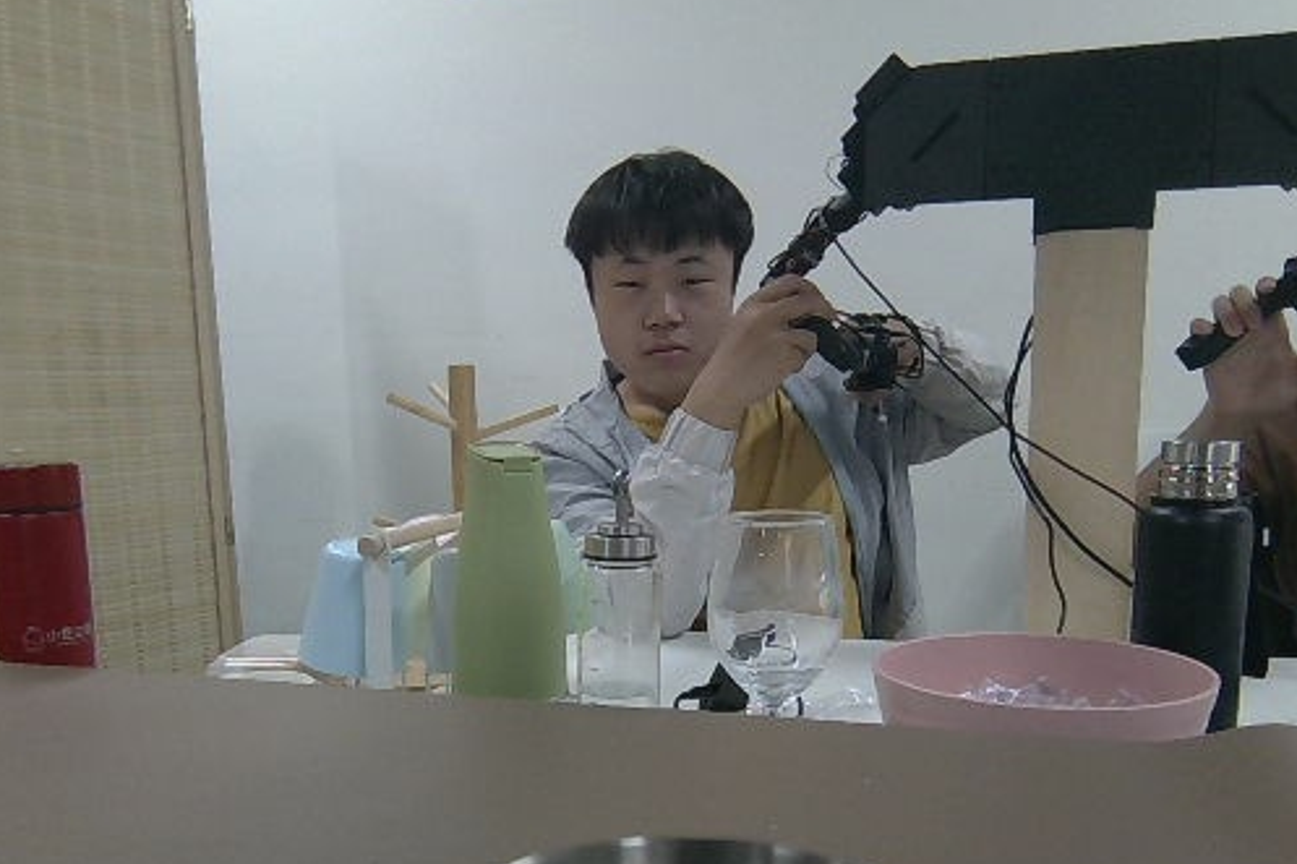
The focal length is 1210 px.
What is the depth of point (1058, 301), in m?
1.090
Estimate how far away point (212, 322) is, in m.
1.984
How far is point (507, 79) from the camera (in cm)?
254.7
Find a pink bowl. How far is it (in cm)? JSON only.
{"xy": [1180, 711], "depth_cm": 64.6}
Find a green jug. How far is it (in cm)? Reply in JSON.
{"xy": [510, 604], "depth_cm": 70.6}
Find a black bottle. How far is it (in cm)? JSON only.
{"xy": [1193, 539], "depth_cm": 79.1}
